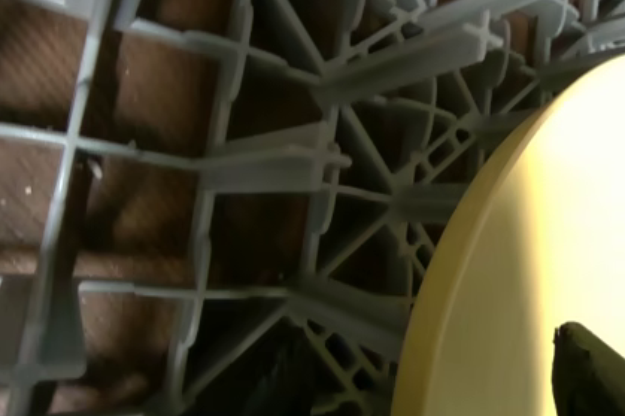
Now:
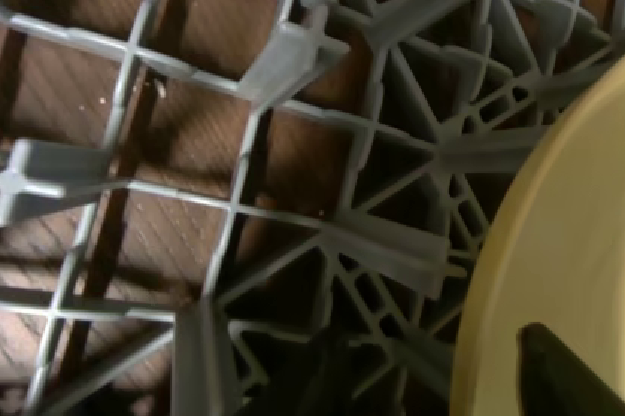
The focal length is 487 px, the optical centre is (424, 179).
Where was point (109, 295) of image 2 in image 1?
[57, 408]
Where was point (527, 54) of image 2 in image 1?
[467, 97]
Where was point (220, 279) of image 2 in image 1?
[184, 366]
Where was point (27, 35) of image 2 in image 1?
out of view
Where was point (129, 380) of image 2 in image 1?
out of view
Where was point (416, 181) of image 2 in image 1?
[375, 233]
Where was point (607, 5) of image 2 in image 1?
[529, 36]
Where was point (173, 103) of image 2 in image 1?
[111, 183]
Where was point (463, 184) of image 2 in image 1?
[419, 230]
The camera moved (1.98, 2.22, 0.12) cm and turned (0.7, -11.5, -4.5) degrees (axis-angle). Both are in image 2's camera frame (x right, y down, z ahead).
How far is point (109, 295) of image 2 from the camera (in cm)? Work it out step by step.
Match in image 1: (57, 408)
Lens distortion: small
Without the rotation = (57, 408) rotated by (-0.7, 11.5, 4.5) degrees = (176, 365)
Disparity in y = 365 - 295 = 70 px
Pixels from centre = 365 - 179 = 186 px
Depth = (focal length * move down - pixels from centre * move ahead) / disparity = (487 * 2.22 - 186 * 0.12) / 70 = (1081.14 - 22.32) / 70 = 1058.82 / 70 = 15.1 cm
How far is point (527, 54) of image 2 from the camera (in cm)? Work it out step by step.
Match in image 1: (467, 97)
Lens distortion: small
Without the rotation = (467, 97) rotated by (-0.7, 11.5, 4.5) degrees = (575, 108)
Disparity in y = 108 - 54 = 54 px
Pixels from centre = 108 - 179 = -71 px
Depth = (focal length * move down - pixels from centre * move ahead) / disparity = (487 * 2.22 - (-71) * 0.12) / 54 = (1081.14 - (-8.52)) / 54 = 1089.66 / 54 = 20.2 cm
